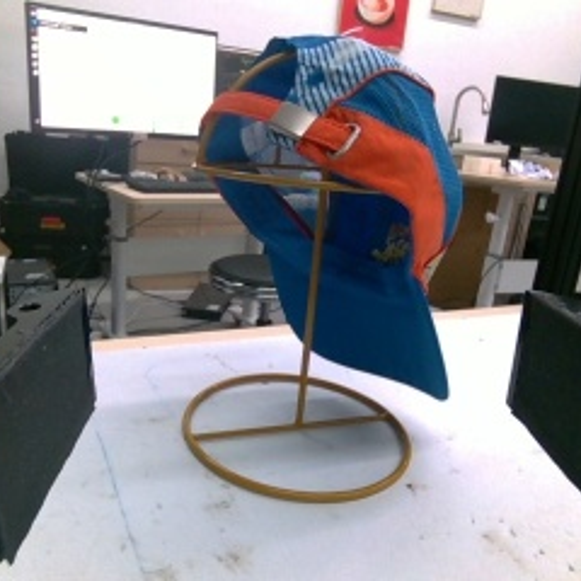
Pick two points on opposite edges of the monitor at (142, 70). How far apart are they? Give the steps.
Physical span: about 58.3 cm
Edges: (30, 67), (214, 73)
Span in the image = sqrt((214 - 30)^2 + (73 - 67)^2) = 184 px
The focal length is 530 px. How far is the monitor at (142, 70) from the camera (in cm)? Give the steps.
Depth = focal length * physical span / span in the image = 530 * 58.3 / 184 = 167.9 cm
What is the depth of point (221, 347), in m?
0.49
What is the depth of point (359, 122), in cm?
25.0
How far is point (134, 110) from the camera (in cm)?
169.8
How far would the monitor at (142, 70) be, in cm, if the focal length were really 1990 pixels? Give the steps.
Depth = focal length * physical span / span in the image = 1990 * 58.3 / 184 = 630.5 cm
